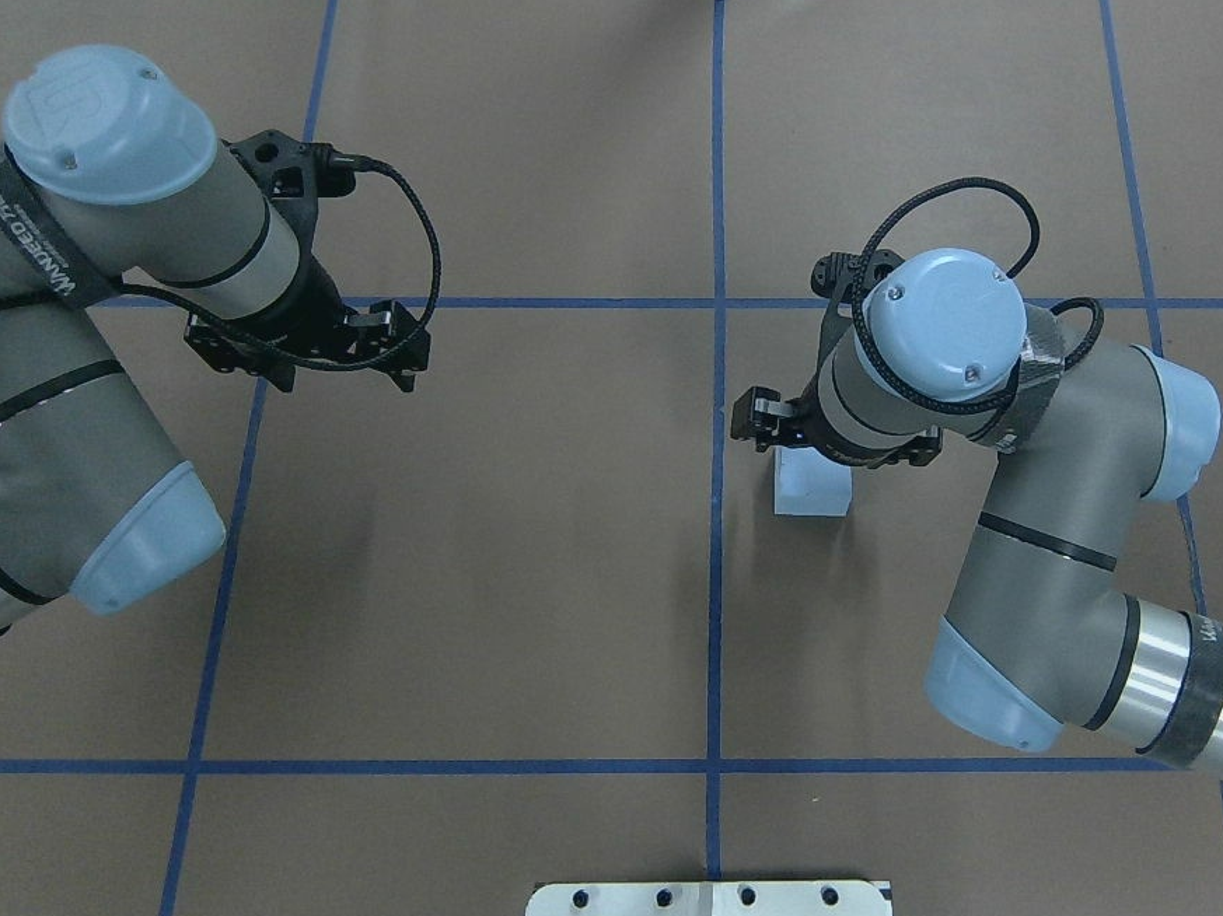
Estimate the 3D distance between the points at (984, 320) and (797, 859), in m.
0.462
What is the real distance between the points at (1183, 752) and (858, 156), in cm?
63.9
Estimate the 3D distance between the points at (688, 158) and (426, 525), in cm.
42.3
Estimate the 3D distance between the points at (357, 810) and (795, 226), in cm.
61.8
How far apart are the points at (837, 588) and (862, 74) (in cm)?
52.3
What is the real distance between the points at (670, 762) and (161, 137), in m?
0.544
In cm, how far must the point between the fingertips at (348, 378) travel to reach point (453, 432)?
12.7
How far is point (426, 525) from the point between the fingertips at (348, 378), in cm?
14.8
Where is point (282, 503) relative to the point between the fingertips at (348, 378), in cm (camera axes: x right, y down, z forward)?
-8.9, 10.2, 8.4
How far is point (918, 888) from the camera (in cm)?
73.0
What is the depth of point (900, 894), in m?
0.726
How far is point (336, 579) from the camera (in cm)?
80.4
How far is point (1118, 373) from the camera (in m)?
0.503
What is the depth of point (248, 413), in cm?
85.5
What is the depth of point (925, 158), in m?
0.957
